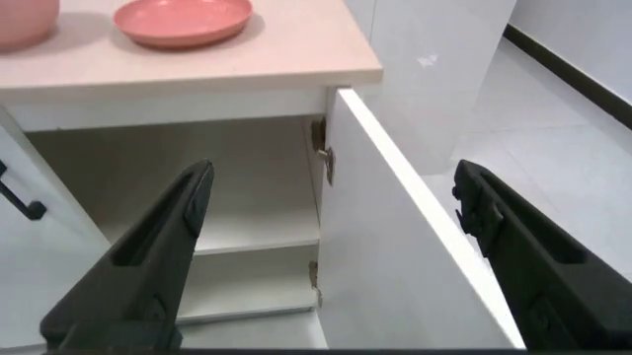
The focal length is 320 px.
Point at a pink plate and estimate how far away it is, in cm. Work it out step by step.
Location: (163, 24)
Opposite edges: (116, 24), (246, 24)
Span in pixels = 246 - 116 = 130 px
Physical span ≈ 15.7 cm
Depth = focal length * physical span / span in pixels = 320 * 15.7 / 130 = 38.6 cm
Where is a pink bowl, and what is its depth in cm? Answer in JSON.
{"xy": [27, 25], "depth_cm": 35.1}
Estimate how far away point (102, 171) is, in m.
0.708
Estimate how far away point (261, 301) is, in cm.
80.0
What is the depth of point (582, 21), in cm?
156.4
